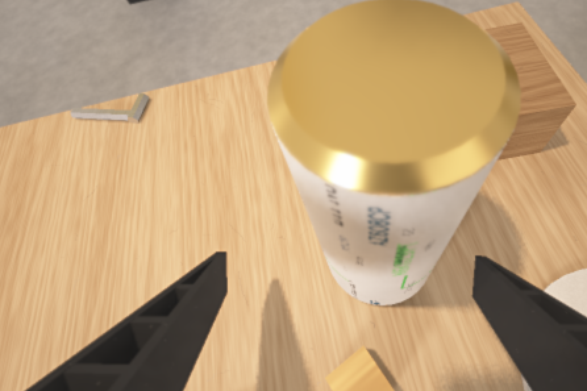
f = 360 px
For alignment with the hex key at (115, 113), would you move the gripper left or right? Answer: Left.
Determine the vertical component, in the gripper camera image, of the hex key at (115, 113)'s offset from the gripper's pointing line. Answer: Up: 0.057m.
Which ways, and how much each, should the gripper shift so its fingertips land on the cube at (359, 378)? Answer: Right: 0.004m, down: 0.041m, back: 0.006m.
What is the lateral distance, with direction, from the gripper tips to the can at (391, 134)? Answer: Right: 0.003m.
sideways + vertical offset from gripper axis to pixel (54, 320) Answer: Left: 0.150m, down: 0.046m.
